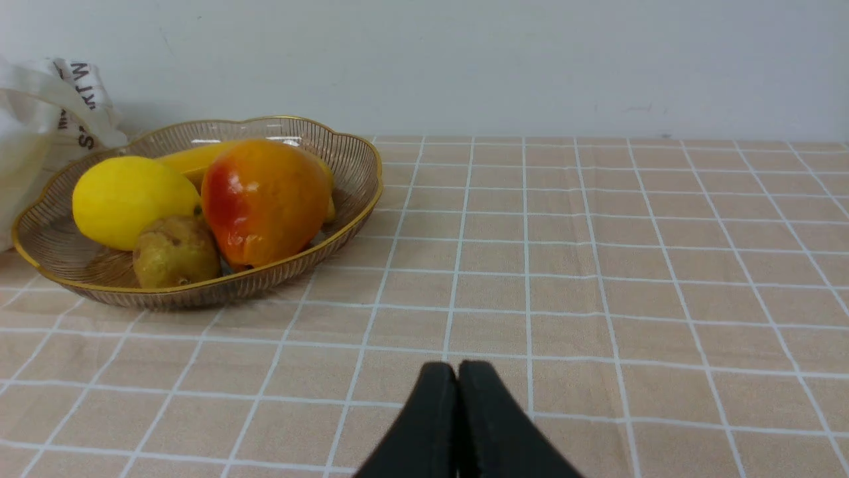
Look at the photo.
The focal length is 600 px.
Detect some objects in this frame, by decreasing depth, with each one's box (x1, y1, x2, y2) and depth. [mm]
1. yellow banana: [158, 140, 336, 224], 474 mm
2. white plastic bag: [0, 56, 127, 251], 444 mm
3. brown fruit basket: [12, 116, 383, 309], 417 mm
4. yellow lemon: [72, 156, 200, 251], 394 mm
5. brown green round fruit: [133, 215, 221, 288], 357 mm

